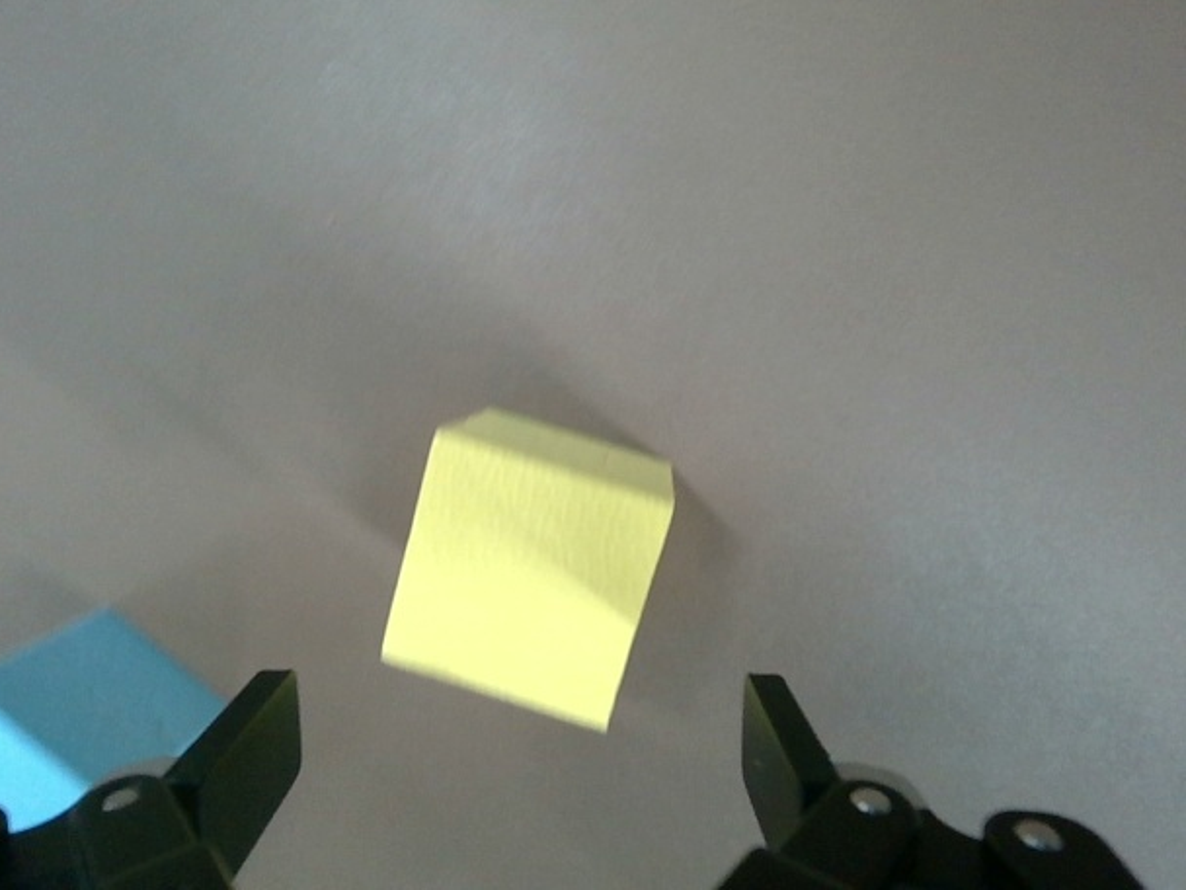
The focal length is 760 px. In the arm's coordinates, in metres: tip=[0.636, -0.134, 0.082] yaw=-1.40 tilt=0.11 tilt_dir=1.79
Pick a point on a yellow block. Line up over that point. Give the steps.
Yellow block: pixel (543, 520)
Where the gripper would land: (537, 670)
Error right in the picture: about 0.003 m
Error up in the picture: about 0.038 m
Picture right, in the arm's axes = (cos(yaw), sin(yaw)) = (cos(-1.40), sin(-1.40)) = (0.170, -0.985)
Picture up, in the arm's axes = (-sin(yaw), cos(yaw)) = (0.985, 0.170)
Move = error right * picture right + error up * picture up = 0.003 * (0.170, -0.985) + 0.038 * (0.985, 0.170) = (0.038, 0.004) m
Target = tip + move = (0.636, -0.134) + (0.038, 0.004) = (0.674, -0.130) m
Length of the move = sqrt(0.038^2 + 0.004^2) = 0.038 m
Already lined up (within 0.02 m)? 0.038 >= 0.02, so no
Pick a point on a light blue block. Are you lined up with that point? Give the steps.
Light blue block: pixel (86, 703)
Where the gripper would land: (537, 670)
Error right in the picture: about -0.147 m
Error up in the picture: about -0.027 m
Picture right, in the arm's axes = (cos(yaw), sin(yaw)) = (cos(-1.40), sin(-1.40)) = (0.170, -0.985)
Picture up, in the arm's axes = (-sin(yaw), cos(yaw)) = (0.985, 0.170)
Move = error right * picture right + error up * picture up = -0.147 * (0.170, -0.985) + (-0.027) * (0.985, 0.170) = (-0.052, 0.140) m
Target = tip + move = (0.636, -0.134) + (-0.052, 0.140) = (0.584, 0.006) m
Length of the move = sqrt((-0.052)^2 + 0.140^2) = 0.149 m
Lined up (within 0.02 m)? 0.149 >= 0.02, so no
